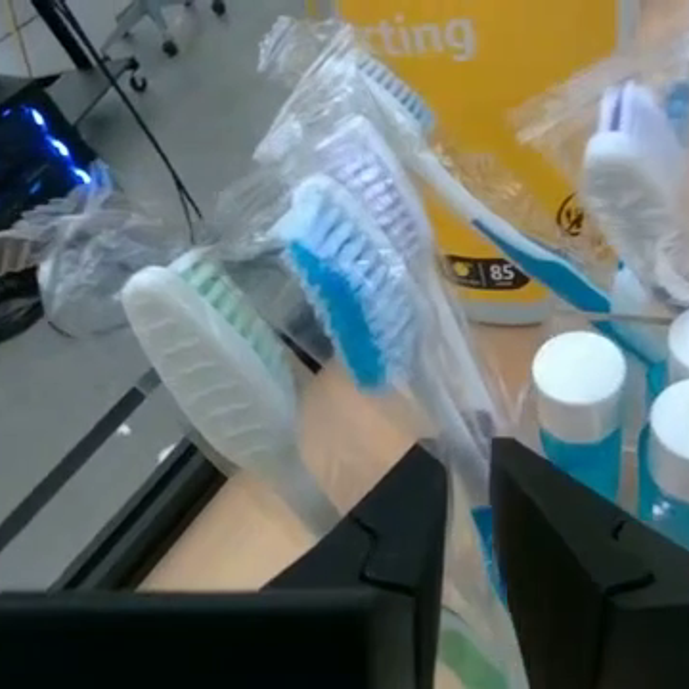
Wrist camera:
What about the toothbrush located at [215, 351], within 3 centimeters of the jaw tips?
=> No.
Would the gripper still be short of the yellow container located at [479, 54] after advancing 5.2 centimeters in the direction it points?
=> Yes.
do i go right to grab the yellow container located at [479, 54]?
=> Yes.
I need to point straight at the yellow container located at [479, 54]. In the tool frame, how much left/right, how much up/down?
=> Right 1.2 centimeters; up 7.6 centimeters.
